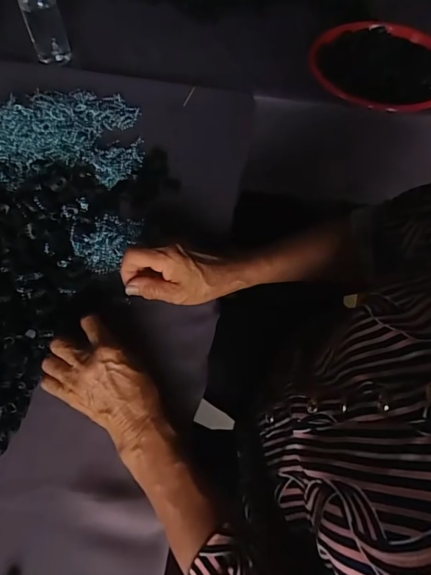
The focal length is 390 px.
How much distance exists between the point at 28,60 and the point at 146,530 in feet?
2.337

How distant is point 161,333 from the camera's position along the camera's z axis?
42.5 cm

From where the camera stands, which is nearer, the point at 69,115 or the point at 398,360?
the point at 398,360

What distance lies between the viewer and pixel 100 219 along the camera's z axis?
48.0 cm

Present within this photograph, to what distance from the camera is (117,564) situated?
34.6 centimetres

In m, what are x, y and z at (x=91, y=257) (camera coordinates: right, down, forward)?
(-0.148, -0.037, 0.453)

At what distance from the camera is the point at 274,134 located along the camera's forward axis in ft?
2.149

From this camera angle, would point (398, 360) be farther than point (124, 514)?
No

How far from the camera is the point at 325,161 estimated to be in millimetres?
700

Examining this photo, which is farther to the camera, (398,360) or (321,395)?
(321,395)

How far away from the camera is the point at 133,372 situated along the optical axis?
0.359 meters

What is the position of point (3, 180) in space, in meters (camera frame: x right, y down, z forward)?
(-0.280, -0.142, 0.485)

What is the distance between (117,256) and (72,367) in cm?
14.9

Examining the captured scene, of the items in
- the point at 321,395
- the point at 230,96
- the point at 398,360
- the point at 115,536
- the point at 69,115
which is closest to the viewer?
the point at 398,360

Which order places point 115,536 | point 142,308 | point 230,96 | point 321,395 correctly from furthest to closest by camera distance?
1. point 230,96
2. point 142,308
3. point 115,536
4. point 321,395

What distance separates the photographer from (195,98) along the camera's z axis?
23.22 inches

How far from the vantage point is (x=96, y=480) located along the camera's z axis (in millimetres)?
368

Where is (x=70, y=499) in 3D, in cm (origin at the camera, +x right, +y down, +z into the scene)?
(-13.0, 18.4, 35.8)

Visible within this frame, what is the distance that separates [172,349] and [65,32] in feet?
1.996

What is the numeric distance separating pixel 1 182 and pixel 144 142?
0.661 feet

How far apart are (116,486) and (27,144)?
444 millimetres

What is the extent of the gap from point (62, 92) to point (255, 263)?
1.418ft

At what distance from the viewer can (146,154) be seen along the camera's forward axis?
21.15 inches
